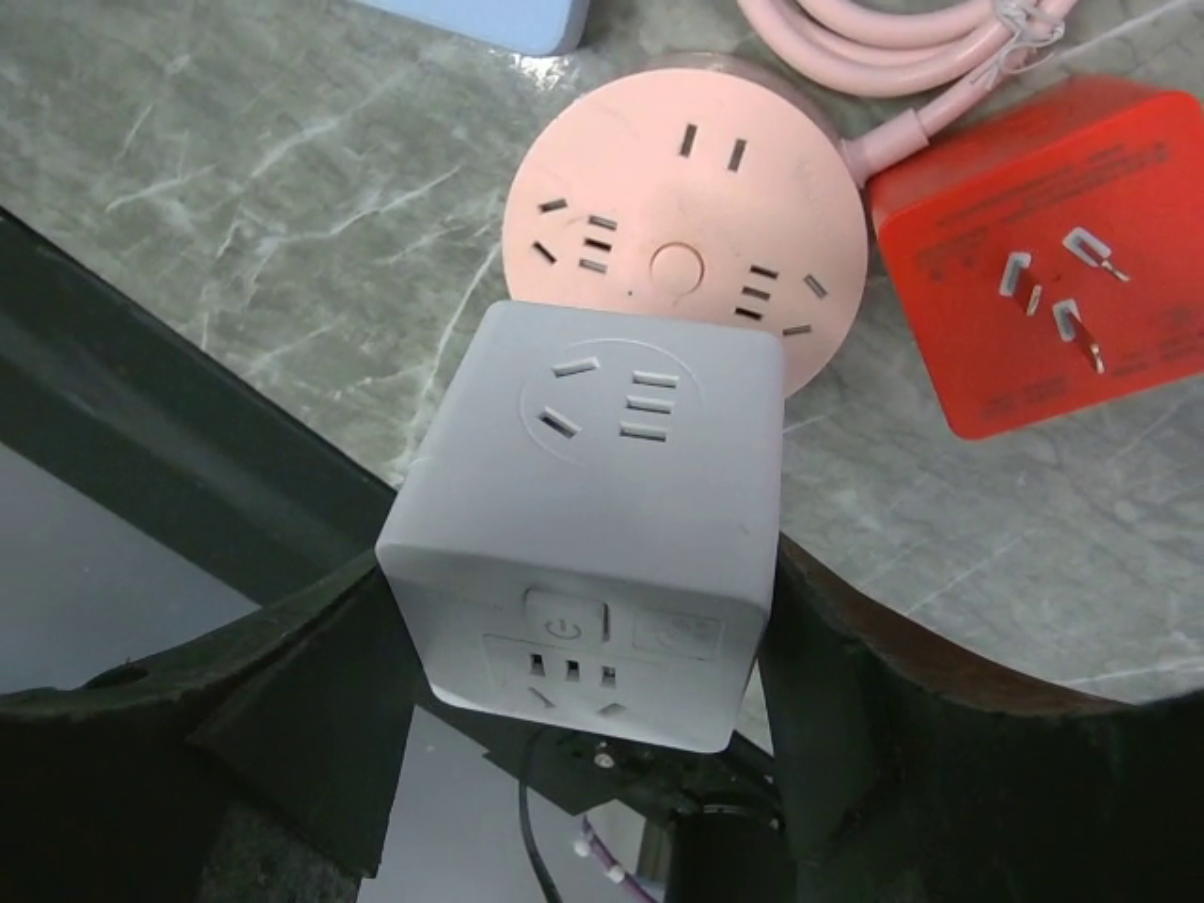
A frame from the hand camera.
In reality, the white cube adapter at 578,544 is 5.6 cm wide.
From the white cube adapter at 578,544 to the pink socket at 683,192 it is 11.7 cm.
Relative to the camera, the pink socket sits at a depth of 19.0 cm.
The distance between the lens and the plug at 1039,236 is 15.1 cm.
